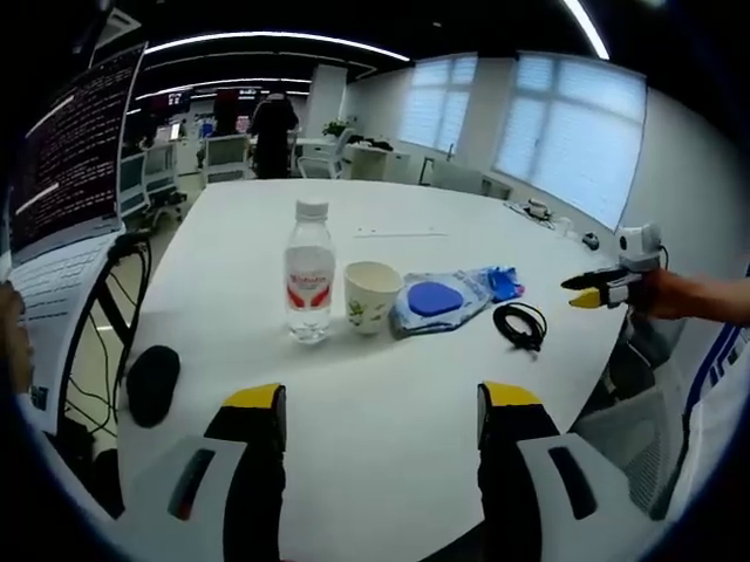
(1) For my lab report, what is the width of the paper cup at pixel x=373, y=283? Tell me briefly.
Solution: 60 millimetres wide.
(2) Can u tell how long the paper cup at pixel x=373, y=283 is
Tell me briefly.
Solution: 92 millimetres, roughly.
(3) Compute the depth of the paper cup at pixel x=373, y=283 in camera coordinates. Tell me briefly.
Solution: Around 308 millimetres.
